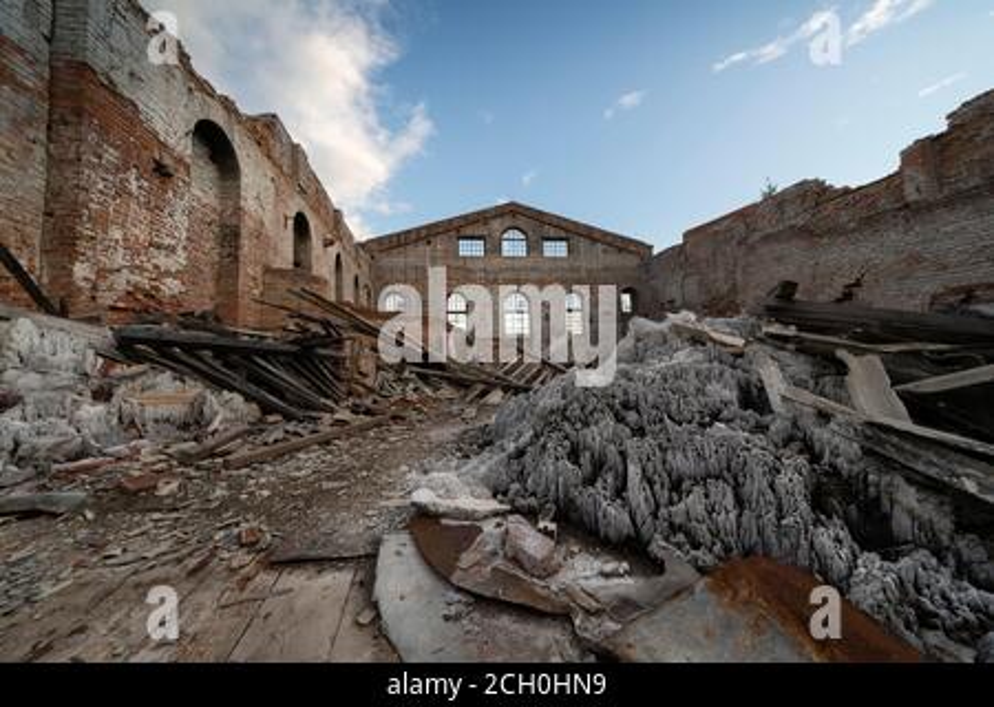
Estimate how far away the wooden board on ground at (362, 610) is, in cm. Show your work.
Edge pixels: (364, 569), (364, 661)
Real size: about 27.1 cm
Size in pixels = 661 - 569 = 92 px
Focal length: about 400 px
Depth = focal length * real size / size in pixels = 400 * 27.1 / 92 = 117.8 cm
